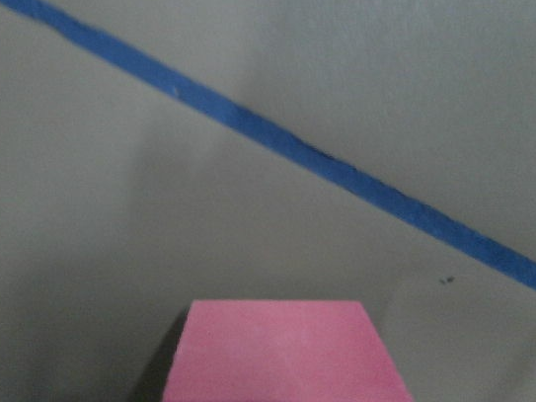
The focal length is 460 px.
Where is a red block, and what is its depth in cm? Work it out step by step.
Location: (245, 350)
Edges: (177, 351), (386, 351)
Size in pixels = 386 - 177 = 209 px
Real size ≈ 6.0 cm
Depth = focal length × real size / size in pixels = 460 × 6.0 / 209 = 13.2 cm
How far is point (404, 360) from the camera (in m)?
0.184
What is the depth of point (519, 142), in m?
0.175
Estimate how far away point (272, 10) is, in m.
0.174
